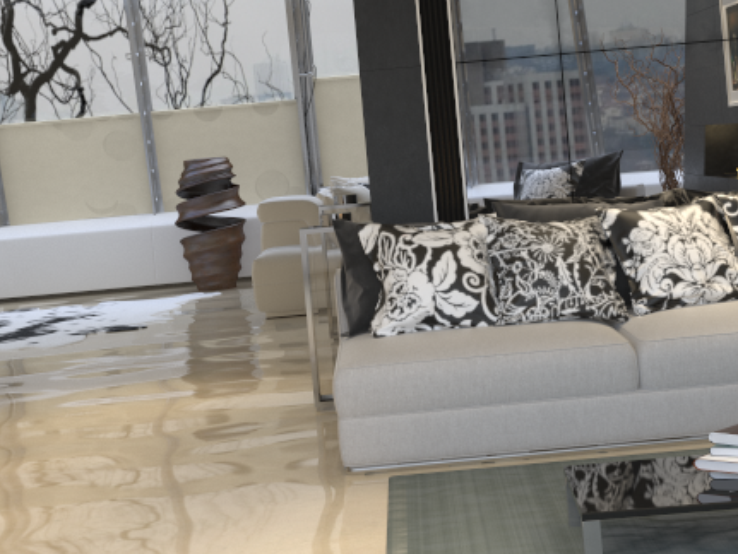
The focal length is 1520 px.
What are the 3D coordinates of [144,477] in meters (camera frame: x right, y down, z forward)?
(-0.89, 0.80, 6.16)

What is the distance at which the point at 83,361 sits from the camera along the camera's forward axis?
9941 mm

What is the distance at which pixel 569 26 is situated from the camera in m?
7.04

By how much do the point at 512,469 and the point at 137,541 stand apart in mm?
1395

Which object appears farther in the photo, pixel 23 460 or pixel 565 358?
pixel 23 460

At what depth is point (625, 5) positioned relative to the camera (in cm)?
703

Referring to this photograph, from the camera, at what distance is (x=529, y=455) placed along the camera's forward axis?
583 cm

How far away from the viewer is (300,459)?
6.24m

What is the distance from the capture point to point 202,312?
12363 mm

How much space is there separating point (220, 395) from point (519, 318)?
7.64 ft

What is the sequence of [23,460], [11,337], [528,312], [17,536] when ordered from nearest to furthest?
[17,536] < [528,312] < [23,460] < [11,337]

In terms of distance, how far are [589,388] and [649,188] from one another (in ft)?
5.37

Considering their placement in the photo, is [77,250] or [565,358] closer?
[565,358]

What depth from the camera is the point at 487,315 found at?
629 centimetres

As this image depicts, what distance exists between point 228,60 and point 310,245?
783 cm

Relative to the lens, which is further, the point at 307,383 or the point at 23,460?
the point at 307,383

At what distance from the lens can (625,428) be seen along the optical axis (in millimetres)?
5797

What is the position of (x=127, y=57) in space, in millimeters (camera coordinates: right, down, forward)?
(-2348, -2141, 14708)

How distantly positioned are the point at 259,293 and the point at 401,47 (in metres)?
4.57

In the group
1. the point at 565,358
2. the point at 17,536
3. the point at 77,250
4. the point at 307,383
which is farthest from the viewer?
the point at 77,250

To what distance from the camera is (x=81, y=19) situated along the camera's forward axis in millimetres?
14562

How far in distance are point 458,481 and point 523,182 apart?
6.58ft

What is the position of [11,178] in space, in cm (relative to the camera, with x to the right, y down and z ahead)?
(-354, -98, 1508)
